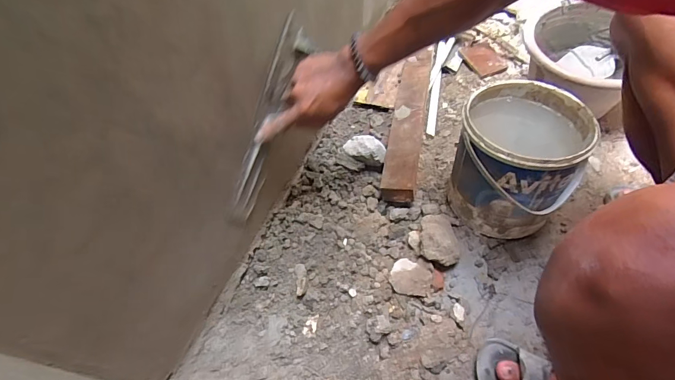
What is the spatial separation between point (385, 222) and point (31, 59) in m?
0.520

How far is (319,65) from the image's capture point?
0.509 m

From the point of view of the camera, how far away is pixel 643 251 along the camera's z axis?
0.589 ft

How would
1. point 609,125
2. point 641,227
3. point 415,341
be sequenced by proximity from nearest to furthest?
point 641,227 < point 415,341 < point 609,125

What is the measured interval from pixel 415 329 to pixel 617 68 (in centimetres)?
62.6

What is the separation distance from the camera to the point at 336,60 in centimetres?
49.7

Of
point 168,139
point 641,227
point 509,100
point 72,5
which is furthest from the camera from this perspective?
point 509,100

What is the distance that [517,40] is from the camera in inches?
36.34

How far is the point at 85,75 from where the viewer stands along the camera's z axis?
274 mm

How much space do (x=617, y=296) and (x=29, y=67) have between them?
35.4cm

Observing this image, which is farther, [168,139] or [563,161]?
[563,161]

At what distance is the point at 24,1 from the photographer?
228mm

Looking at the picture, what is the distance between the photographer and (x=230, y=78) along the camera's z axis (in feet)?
1.486

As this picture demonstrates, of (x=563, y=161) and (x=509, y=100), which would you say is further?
(x=509, y=100)

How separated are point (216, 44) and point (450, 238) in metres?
0.426

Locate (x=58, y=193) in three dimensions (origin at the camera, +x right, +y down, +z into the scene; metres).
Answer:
(-0.201, 0.002, 0.277)

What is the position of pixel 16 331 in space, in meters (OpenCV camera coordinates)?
(-0.231, 0.102, 0.278)

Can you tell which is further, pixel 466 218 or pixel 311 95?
pixel 466 218

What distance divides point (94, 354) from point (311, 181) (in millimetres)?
429

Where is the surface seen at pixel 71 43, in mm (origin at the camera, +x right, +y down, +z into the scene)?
(-177, -98, 258)

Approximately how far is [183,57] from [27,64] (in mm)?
150

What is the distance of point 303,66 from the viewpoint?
1.678ft

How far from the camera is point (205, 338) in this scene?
544mm
